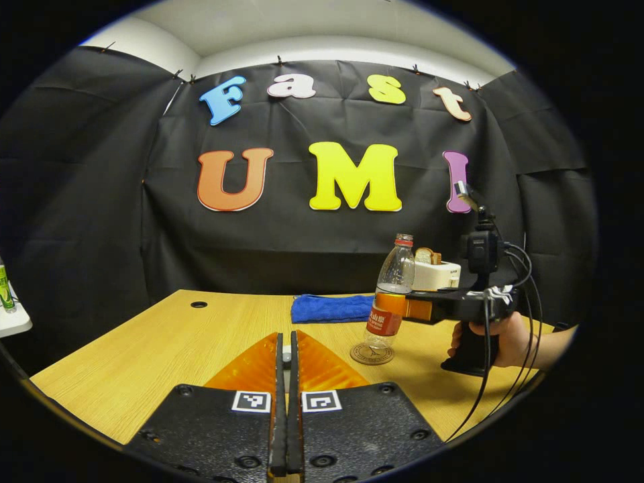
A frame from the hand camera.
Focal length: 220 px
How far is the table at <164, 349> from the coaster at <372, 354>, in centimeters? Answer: around 40.6 cm
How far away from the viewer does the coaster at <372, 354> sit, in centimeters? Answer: around 35.5 cm
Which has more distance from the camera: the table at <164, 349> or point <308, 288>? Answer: point <308, 288>
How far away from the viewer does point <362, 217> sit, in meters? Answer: around 0.734 m
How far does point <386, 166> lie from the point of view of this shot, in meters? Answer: around 0.735 m
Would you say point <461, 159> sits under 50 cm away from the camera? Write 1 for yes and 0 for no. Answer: 0
